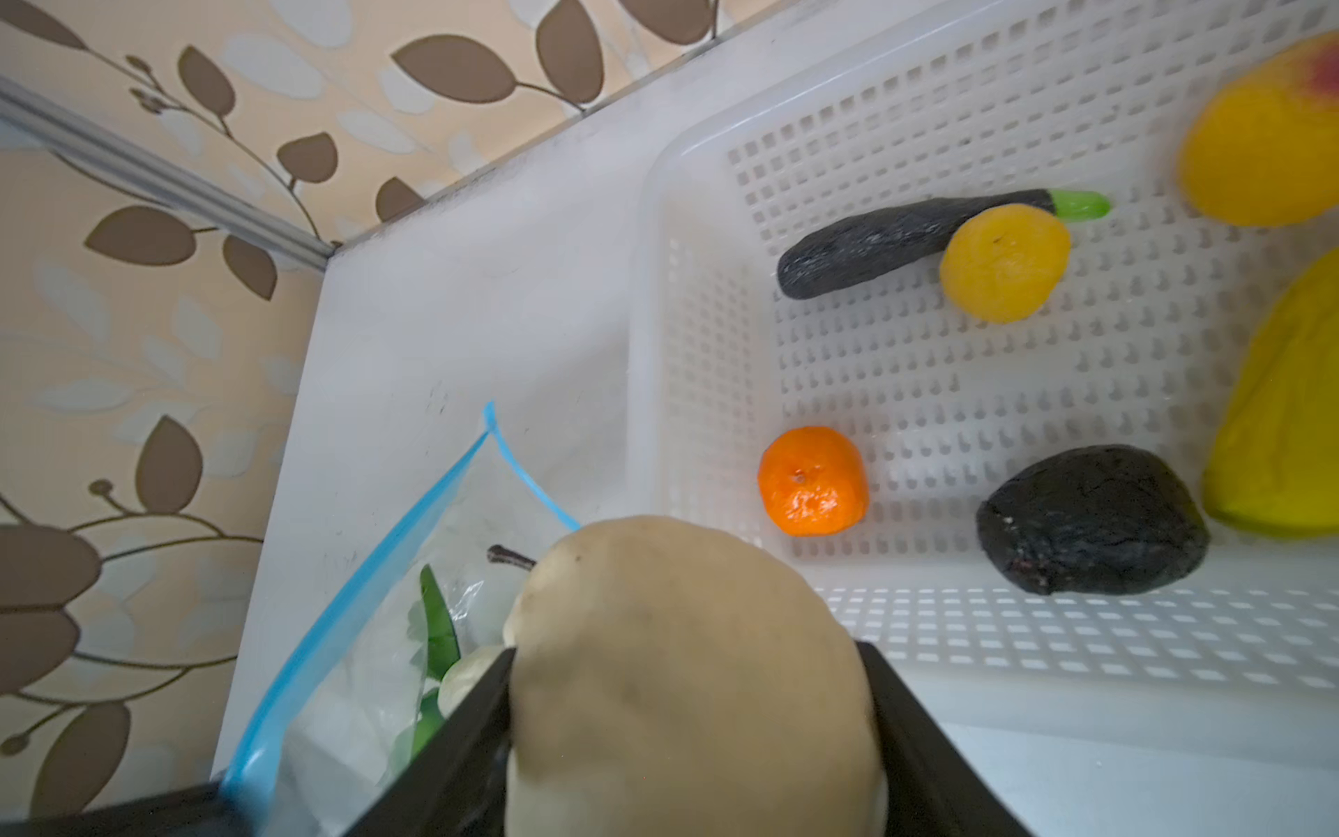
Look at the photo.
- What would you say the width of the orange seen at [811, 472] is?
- 5.4cm.
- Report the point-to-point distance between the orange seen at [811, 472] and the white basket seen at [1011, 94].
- 20.1cm.
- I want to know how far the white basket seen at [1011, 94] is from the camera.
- 23.1cm.
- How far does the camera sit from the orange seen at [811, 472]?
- 24.1cm.
